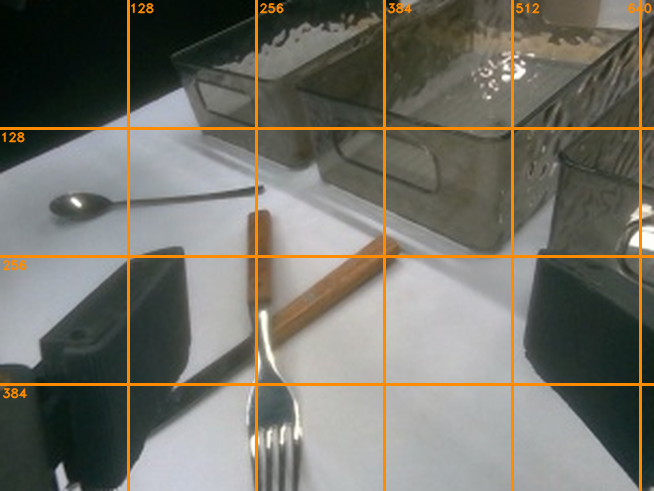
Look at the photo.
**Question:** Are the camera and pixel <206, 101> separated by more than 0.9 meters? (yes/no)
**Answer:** no

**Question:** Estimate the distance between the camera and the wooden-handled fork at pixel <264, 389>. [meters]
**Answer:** roughly 0.228 meters

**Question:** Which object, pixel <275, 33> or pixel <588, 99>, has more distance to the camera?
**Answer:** pixel <275, 33>

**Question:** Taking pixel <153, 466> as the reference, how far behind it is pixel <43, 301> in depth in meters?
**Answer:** roughly 0.101 meters

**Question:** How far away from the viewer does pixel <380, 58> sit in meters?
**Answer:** roughly 0.357 meters

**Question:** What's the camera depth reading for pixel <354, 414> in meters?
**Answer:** roughly 0.213 meters

